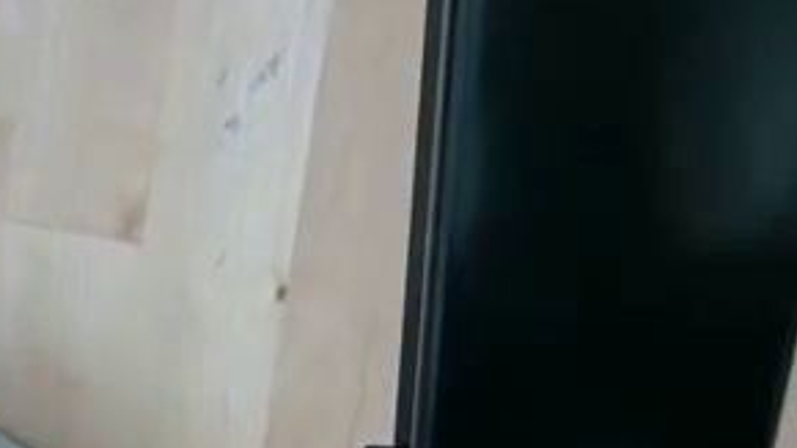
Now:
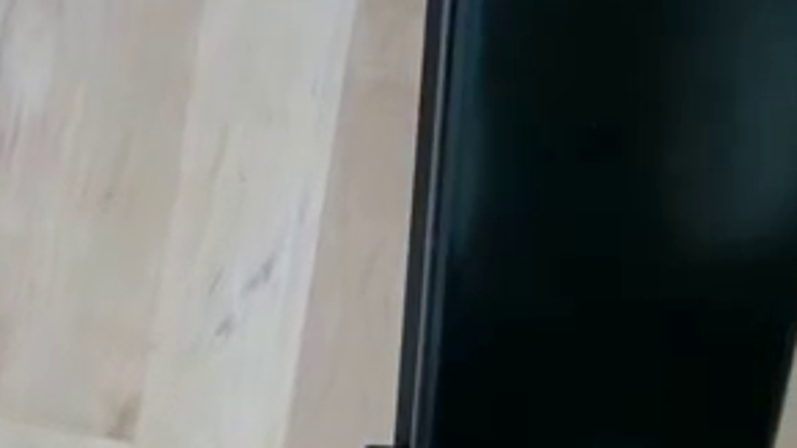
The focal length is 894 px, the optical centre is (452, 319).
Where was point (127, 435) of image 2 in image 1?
[135, 238]
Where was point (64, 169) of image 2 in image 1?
out of view
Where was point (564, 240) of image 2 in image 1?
moved
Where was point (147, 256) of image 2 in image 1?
[150, 54]
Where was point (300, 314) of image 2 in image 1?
[309, 111]
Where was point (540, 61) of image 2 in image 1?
moved
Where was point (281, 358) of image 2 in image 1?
[290, 156]
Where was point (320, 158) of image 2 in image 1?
out of view
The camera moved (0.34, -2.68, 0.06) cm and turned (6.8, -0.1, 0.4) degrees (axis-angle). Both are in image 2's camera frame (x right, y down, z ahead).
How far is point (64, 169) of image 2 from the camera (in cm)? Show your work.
In image 1: out of view, so can't triangulate
Depth by eye ~ 26.9 cm
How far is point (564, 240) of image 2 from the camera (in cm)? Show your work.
In image 1: it moved, so can't triangulate
Depth by eye ~ 7.4 cm
